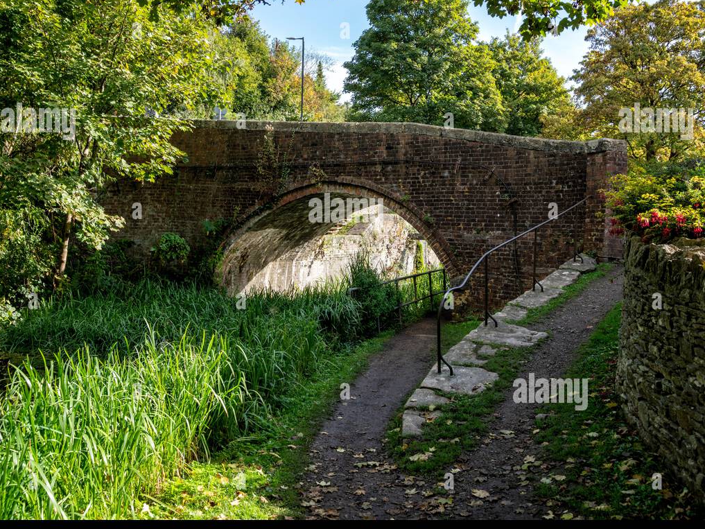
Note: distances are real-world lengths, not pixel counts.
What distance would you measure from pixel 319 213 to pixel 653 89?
1192 centimetres

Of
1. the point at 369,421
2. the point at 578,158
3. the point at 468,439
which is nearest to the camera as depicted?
the point at 468,439

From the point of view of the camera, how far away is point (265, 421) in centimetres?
562

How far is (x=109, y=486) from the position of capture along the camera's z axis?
362 cm

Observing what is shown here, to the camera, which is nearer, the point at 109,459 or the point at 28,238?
the point at 109,459

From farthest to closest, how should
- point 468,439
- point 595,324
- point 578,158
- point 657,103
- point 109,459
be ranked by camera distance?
point 657,103
point 578,158
point 595,324
point 468,439
point 109,459

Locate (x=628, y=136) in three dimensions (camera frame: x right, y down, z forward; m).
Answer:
(9.17, -4.28, 17.93)

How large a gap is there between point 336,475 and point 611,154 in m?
7.99

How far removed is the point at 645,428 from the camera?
4097mm

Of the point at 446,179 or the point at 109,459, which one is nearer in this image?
the point at 109,459

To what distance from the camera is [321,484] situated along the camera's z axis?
4.52 meters

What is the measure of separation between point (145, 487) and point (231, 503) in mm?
633

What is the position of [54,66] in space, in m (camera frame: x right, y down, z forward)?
(-5.17, -3.44, 9.18)

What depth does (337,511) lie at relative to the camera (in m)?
4.07

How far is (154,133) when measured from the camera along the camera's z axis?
428 inches

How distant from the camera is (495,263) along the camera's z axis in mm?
11217

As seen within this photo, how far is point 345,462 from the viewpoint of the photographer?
495 cm

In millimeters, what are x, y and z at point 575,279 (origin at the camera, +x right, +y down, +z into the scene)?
(3779, 253, 9244)

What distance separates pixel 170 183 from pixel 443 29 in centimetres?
1363

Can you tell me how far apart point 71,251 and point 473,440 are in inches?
465

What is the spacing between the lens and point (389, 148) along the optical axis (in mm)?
11952

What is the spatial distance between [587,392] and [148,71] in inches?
373

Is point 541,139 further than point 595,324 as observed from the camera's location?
Yes
